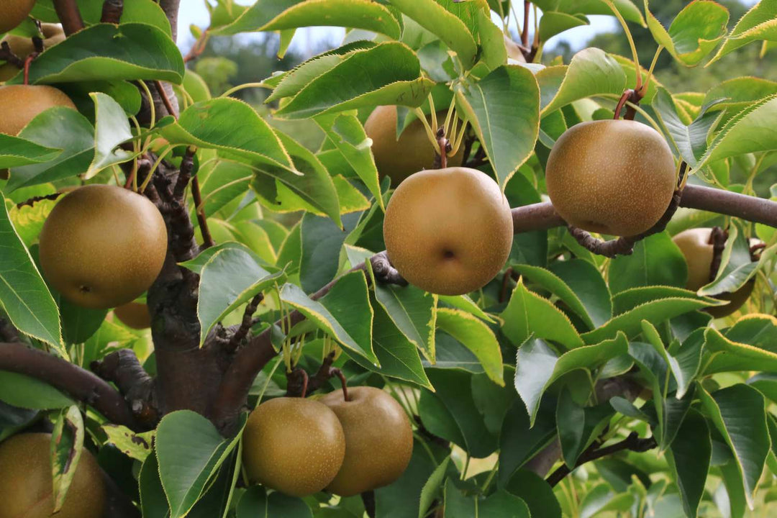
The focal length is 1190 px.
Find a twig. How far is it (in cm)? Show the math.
Pixel: (603, 452)
Opposite edges: (545, 479), (653, 437)
Size in the image = sqrt((653 - 545)**2 + (479 - 437)**2) = 116 px
True size ~ 9.0 cm
Distance = focal length * true size / size in the image = 1190 * 9.0 / 116 = 92.3 cm
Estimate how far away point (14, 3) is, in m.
0.754
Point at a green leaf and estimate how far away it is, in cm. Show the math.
Pixel: (109, 56)
Opposite edges: (10, 80), (178, 51)
Size in the image = sqrt((178 - 10)**2 + (80 - 51)**2) = 170 px
True size ~ 11.1 cm
Distance = focal length * true size / size in the image = 1190 * 11.1 / 170 = 77.7 cm
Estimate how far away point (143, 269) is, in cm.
75.2
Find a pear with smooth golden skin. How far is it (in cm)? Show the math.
Pixel: (611, 177)
Opposite edges: (545, 173), (674, 182)
Size in the image = sqrt((674 - 545)**2 + (182 - 173)**2) = 129 px
True size ~ 7.6 cm
Distance = focal length * true size / size in the image = 1190 * 7.6 / 129 = 70.1 cm
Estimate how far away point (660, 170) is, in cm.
69.7
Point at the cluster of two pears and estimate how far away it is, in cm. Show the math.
Pixel: (328, 442)
Opposite edges: (244, 449), (411, 437)
Size in the image = sqrt((411 - 244)**2 + (449 - 437)**2) = 167 px
True size ~ 11.1 cm
Distance = focal length * true size / size in the image = 1190 * 11.1 / 167 = 79.1 cm
